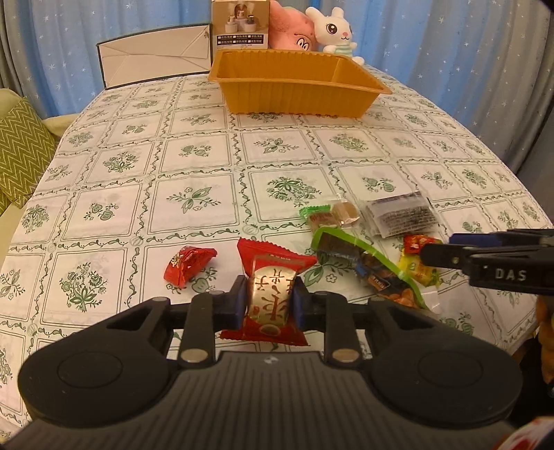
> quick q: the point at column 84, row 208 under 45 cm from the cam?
yes
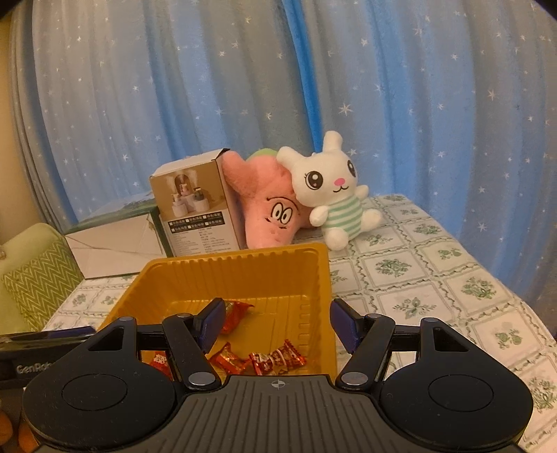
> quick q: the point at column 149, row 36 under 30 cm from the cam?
no
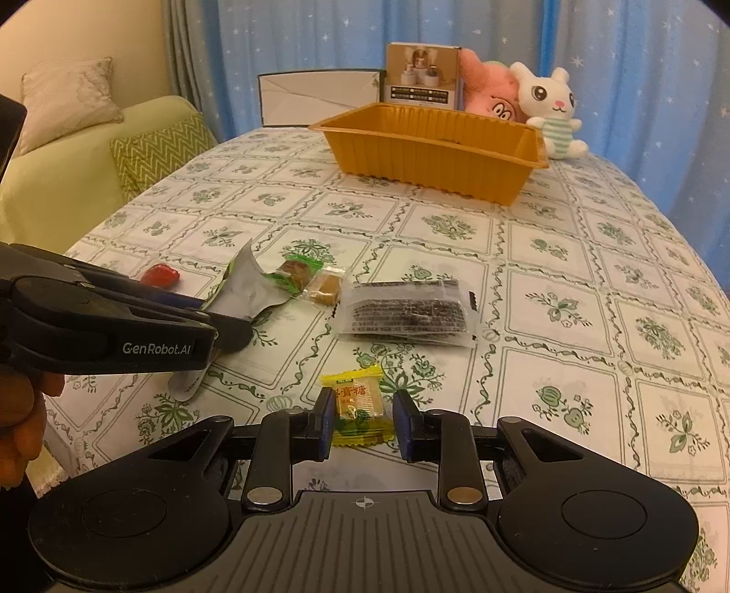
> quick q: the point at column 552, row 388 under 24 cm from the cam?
yes
